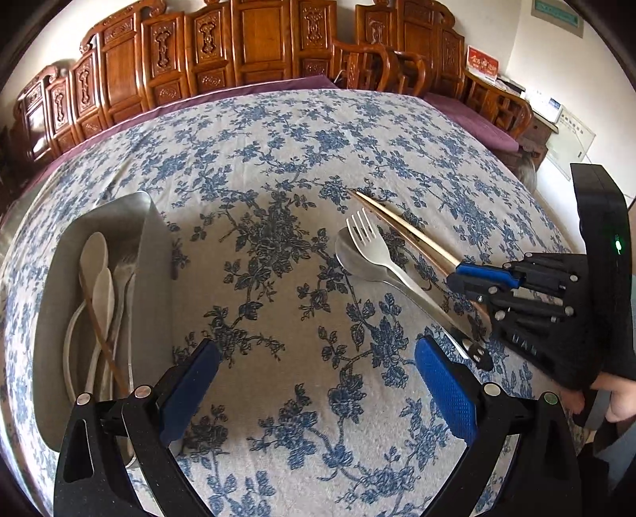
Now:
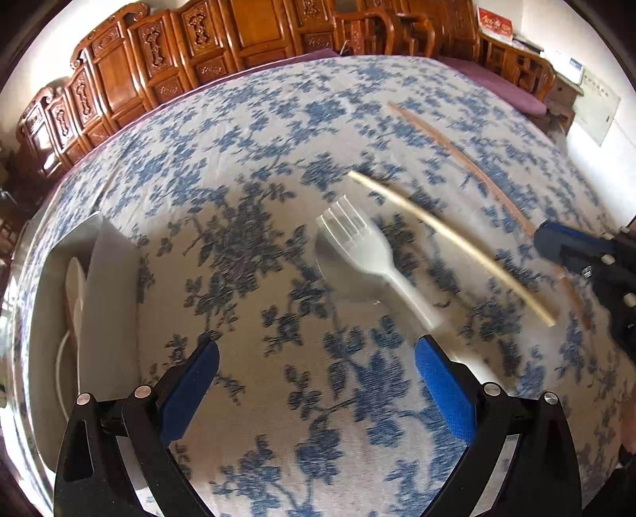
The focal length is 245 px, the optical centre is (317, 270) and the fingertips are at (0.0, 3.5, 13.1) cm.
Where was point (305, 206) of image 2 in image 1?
[324, 214]
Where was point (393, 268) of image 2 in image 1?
[392, 262]
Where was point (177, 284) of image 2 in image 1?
[214, 265]
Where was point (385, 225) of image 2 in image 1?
[383, 233]
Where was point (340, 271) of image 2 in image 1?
[354, 262]
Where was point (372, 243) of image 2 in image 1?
[377, 245]
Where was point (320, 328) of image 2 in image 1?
[343, 300]
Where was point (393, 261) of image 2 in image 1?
[391, 258]
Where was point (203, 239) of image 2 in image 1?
[239, 230]
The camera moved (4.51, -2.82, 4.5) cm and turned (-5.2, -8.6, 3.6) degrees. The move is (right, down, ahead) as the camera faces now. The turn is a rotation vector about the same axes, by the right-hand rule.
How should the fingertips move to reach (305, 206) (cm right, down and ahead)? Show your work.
Match in image 1: (324, 214)
Lens distortion: small
Corrected for the turn = (324, 214) rotated by (5.2, 8.6, -3.6) degrees = (357, 187)
Shift in x = 357 - 305 = 52 px
Pixels from centre = 357 - 317 = 40 px
Depth = (focal length · move right - pixels from centre · move ahead) / shift = (245 · 4.51 - 40 · 4.5) / 52 = (1104.95 - 180) / 52 = 924.95 / 52 = 17.8 cm
Right of the camera ≈ -0.9 cm
Down from the camera ≈ -4.8 cm
Offset = (right, down, depth) - fingertips = (-0.9, -4.8, 17.8) - (0.0, 3.5, 13.1) = (-0.9, -8.3, 4.7) cm
If I closed now, would that point be between the fingertips? no
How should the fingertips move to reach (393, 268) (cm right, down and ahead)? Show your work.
Match in image 1: (392, 262)
Lens distortion: small
Corrected for the turn = (392, 262) rotated by (5.2, 8.6, -3.6) degrees = (434, 232)
Shift in x = 434 - 393 = 41 px
Pixels from centre = 434 - 317 = 117 px
Depth = (focal length · move right - pixels from centre · move ahead) / shift = (245 · 4.51 - 117 · 4.5) / 41 = (1104.95 - 526.5) / 41 = 578.45 / 41 = 14.1 cm
Right of the camera ≈ 4.5 cm
Down from the camera ≈ -0.1 cm
Offset = (right, down, depth) - fingertips = (4.5, -0.1, 14.1) - (0.0, 3.5, 13.1) = (4.5, -3.6, 1.0) cm
If I closed now, would that point be between the fingertips? no
